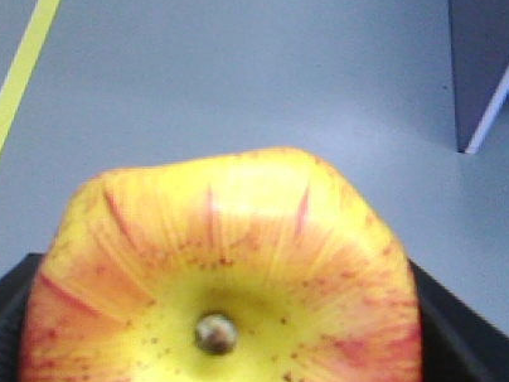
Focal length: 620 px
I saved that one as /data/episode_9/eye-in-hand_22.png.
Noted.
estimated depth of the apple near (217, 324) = 95 mm
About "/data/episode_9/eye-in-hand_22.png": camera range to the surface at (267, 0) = 1508 mm
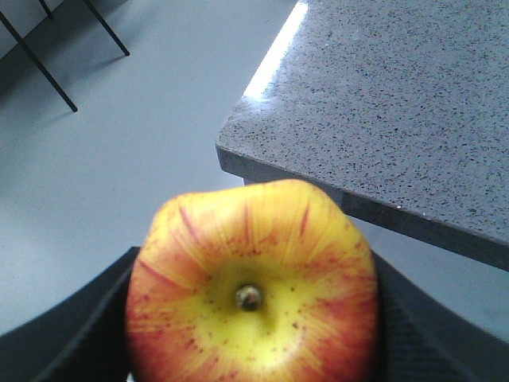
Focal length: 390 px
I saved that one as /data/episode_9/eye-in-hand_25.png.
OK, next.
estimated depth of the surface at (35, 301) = 1153 mm
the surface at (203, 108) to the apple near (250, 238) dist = 1469 mm
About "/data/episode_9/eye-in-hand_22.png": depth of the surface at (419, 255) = 1189 mm
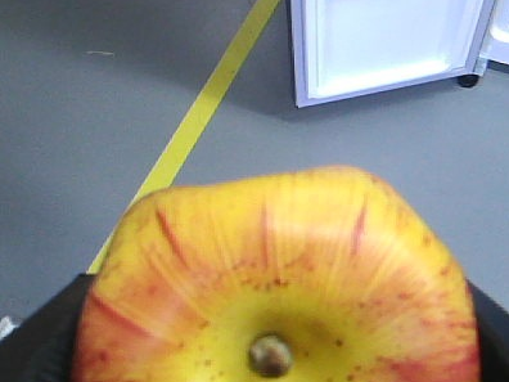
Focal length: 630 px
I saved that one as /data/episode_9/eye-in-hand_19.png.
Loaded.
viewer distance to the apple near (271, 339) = 100 mm
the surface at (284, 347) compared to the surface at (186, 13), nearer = the surface at (284, 347)
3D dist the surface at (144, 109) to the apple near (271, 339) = 1365 mm
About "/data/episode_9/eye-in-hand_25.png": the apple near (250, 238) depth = 90 mm
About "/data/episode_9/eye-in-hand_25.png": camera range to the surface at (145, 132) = 1470 mm
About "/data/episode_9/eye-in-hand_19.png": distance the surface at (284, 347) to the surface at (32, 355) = 37 mm
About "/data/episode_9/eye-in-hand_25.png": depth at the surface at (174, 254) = 90 mm
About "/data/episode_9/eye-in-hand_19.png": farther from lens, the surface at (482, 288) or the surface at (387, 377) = the surface at (482, 288)
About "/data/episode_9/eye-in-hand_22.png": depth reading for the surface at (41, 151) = 1329 mm
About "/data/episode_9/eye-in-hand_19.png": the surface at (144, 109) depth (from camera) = 1426 mm
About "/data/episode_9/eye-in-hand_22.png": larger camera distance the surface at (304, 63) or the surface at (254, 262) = the surface at (304, 63)
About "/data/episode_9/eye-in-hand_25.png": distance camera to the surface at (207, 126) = 1471 mm
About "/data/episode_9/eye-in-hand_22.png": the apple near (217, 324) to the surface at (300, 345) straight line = 13 mm
